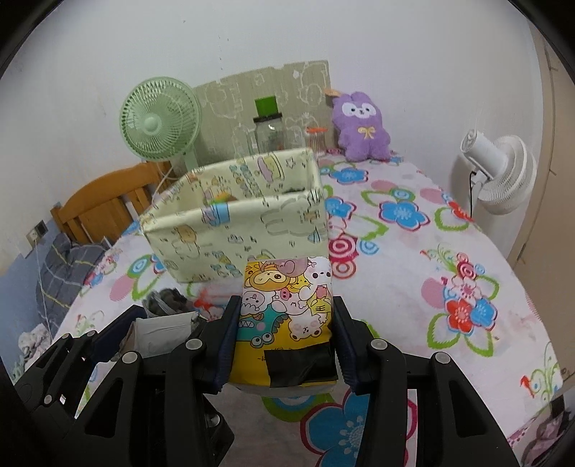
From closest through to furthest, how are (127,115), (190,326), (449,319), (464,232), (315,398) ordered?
(190,326) < (315,398) < (449,319) < (464,232) < (127,115)

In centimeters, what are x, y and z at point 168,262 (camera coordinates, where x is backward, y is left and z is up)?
(-23.3, 13.6, -1.9)

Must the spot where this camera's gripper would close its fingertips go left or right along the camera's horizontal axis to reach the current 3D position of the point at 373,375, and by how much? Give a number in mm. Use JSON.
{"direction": "right", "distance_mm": 29}

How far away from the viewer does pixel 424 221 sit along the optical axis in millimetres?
277

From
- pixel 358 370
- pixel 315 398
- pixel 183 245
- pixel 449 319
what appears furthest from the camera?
pixel 183 245

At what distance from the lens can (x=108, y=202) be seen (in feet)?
2.356

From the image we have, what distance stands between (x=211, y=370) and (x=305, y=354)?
4.1 cm

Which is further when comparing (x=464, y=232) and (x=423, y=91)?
(x=423, y=91)

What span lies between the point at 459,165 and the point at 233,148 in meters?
0.818

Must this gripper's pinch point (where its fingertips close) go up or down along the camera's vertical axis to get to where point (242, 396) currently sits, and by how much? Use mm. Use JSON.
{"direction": "down", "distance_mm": 85}

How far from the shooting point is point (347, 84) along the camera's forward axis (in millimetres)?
497

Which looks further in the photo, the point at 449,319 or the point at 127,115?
the point at 127,115

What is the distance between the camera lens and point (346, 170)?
46.2 cm

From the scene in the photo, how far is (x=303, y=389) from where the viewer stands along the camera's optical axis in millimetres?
84

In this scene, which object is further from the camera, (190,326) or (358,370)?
(190,326)

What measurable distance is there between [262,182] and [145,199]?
0.645 m

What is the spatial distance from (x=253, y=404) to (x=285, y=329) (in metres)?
0.099

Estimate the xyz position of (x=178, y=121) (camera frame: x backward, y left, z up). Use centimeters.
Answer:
(-38.9, 23.6, 27.5)

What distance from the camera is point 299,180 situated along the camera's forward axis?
0.318 meters

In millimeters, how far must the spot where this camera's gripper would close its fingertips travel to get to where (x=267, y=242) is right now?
94

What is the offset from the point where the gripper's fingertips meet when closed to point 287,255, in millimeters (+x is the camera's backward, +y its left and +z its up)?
(-93, -1, 27)

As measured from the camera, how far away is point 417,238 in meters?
0.253

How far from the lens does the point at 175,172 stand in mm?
675

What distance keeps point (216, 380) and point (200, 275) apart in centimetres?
19.9

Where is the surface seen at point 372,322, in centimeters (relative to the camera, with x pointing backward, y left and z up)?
(-18.1, -7.8, -6.9)

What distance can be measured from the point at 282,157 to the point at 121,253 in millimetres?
368

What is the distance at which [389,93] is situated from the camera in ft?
1.624
